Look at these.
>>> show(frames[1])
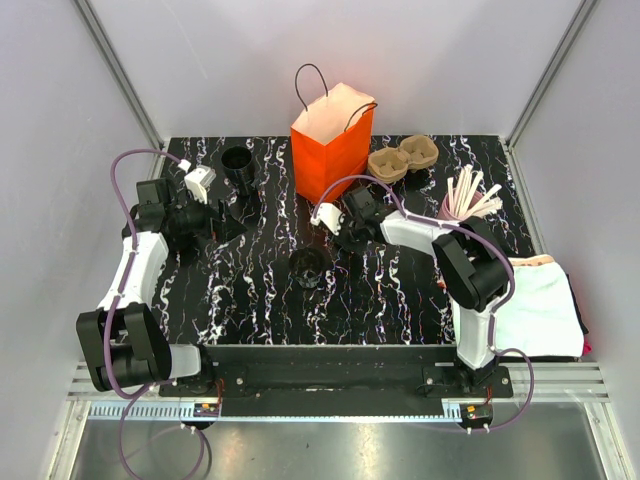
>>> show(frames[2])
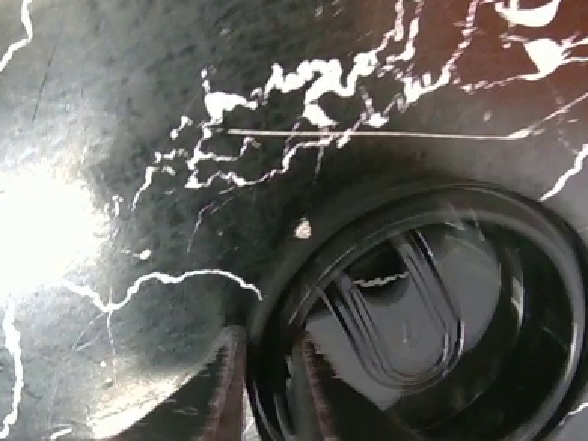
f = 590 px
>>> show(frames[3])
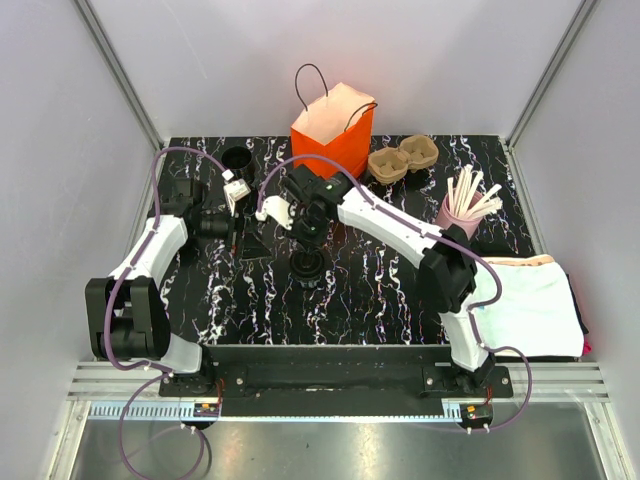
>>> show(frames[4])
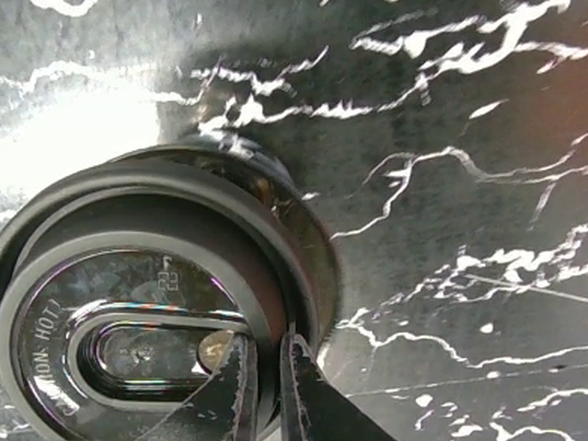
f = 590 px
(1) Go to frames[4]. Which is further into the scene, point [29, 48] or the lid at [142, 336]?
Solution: Point [29, 48]
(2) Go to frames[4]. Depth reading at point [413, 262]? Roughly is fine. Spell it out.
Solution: Two hundred sixty-eight millimetres
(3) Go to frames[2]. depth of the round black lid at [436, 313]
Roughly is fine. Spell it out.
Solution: One hundred sixty-one millimetres
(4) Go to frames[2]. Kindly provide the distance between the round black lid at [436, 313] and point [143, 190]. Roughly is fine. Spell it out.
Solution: Eighty-four millimetres
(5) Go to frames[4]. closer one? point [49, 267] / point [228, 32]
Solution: Point [49, 267]
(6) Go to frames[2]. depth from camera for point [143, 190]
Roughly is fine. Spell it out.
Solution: One hundred forty millimetres
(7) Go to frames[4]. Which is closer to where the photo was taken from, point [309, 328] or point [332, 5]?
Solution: Point [309, 328]
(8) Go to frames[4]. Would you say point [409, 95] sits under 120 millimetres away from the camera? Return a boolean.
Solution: False
